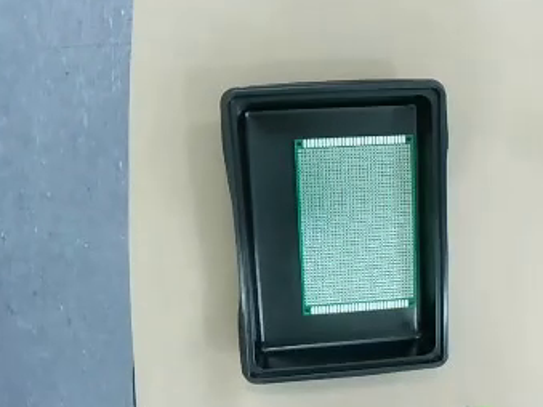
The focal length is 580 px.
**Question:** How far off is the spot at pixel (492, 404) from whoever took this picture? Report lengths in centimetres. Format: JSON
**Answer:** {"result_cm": 40.6}

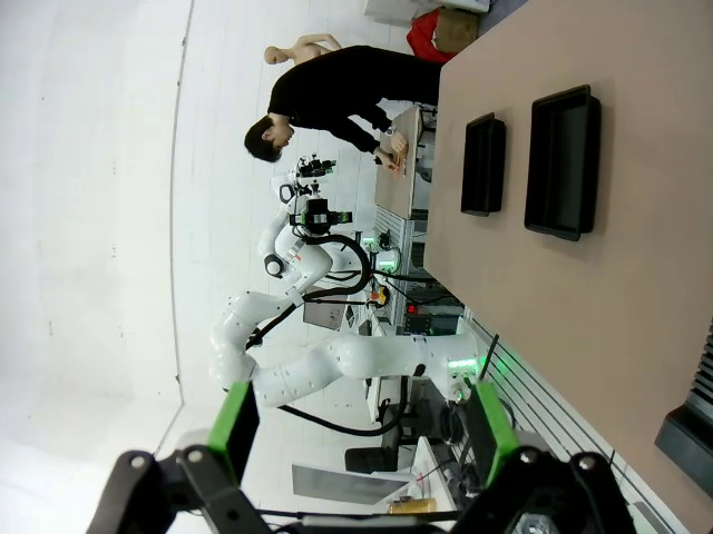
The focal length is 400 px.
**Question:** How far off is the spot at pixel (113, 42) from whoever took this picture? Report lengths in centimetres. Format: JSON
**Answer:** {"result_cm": 278.4}

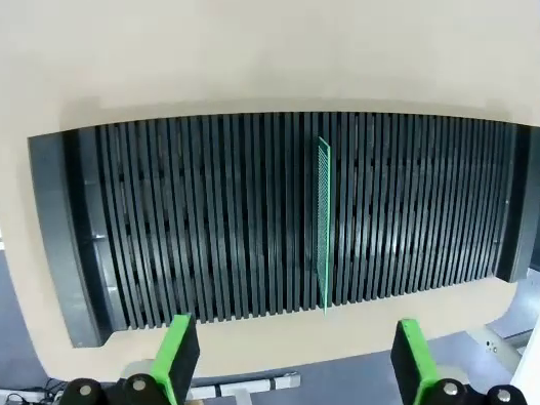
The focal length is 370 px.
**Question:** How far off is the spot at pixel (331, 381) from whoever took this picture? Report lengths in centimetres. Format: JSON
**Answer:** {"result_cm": 148.7}

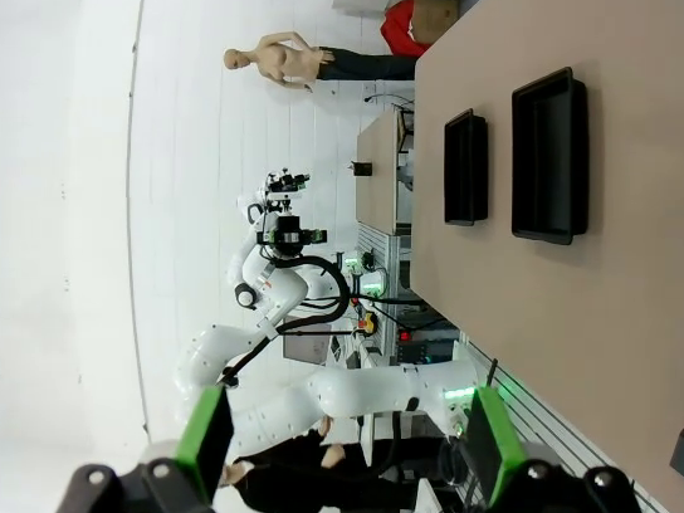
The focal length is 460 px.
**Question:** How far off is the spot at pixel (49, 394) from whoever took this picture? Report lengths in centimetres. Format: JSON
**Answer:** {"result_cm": 335.0}

